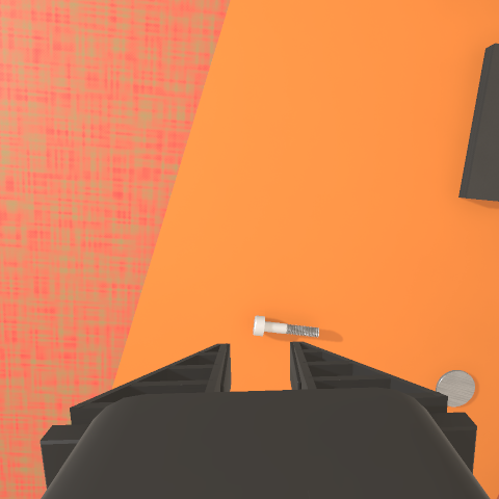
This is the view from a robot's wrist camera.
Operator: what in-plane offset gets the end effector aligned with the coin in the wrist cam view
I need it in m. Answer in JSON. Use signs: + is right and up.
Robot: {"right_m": 0.124, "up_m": -0.069}
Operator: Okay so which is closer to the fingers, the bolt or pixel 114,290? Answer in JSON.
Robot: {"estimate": "bolt"}
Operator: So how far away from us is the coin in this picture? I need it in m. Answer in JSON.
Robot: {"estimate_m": 0.249}
